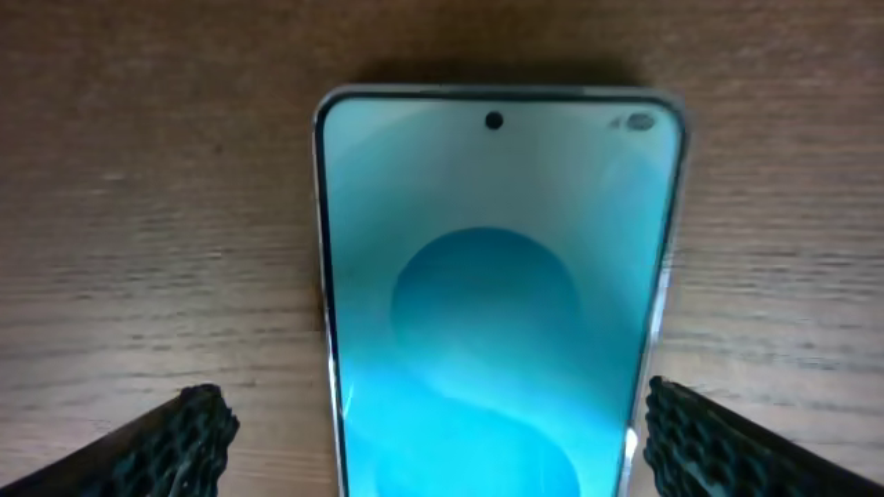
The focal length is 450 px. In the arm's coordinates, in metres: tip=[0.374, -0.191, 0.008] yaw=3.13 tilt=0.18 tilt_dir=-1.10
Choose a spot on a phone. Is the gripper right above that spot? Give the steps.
Phone: pixel (495, 188)
Where the gripper would land: (442, 384)
Error right in the image ≈ 0.010 m
Error up in the image ≈ 0.046 m
Image right, in the arm's axes = (cos(yaw), sin(yaw)) = (cos(3.13), sin(3.13)) = (-1.000, 0.012)
Image up, in the arm's axes = (-sin(yaw), cos(yaw)) = (-0.012, -1.000)
Move = error right * image right + error up * image up = 0.010 * (-1.000, 0.012) + 0.046 * (-0.012, -1.000) = (-0.011, -0.046) m
New position = tip + move = (0.374, -0.191) + (-0.011, -0.046) = (0.363, -0.237) m
Length of the move = sqrt((-0.011)^2 + (-0.046)^2) = 0.047 m
Lined up (within 0.02 m)? 0.047 >= 0.02, so no
